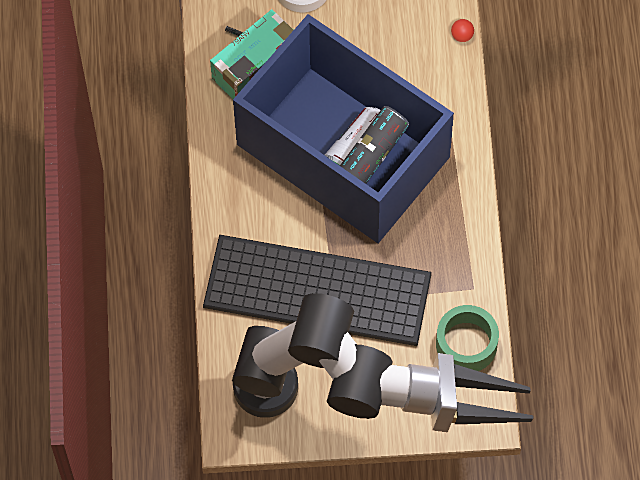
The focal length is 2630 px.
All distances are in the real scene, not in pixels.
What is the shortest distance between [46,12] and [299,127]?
469 mm

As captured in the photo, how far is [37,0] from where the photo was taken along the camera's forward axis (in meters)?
5.532

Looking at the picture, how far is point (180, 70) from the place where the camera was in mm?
5464

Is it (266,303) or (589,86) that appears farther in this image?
(589,86)

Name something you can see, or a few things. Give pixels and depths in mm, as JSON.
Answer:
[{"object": "can", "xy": [375, 144], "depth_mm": 4306}]

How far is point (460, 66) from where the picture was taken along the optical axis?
14.771ft

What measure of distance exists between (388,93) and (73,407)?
732 millimetres

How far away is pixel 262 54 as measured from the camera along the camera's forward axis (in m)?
4.434

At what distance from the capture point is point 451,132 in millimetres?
4342

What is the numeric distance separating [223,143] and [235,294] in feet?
0.929

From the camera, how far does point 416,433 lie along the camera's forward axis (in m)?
4.240

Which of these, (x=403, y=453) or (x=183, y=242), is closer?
(x=403, y=453)

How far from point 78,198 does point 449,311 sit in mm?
762

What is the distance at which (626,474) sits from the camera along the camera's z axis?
510.7cm

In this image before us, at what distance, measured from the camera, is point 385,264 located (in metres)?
4.342

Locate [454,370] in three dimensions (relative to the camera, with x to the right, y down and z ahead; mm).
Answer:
(205, 199, 4020)

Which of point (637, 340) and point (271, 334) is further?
point (637, 340)

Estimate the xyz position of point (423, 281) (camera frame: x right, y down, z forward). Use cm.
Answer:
(17.0, 6.8, 432.6)
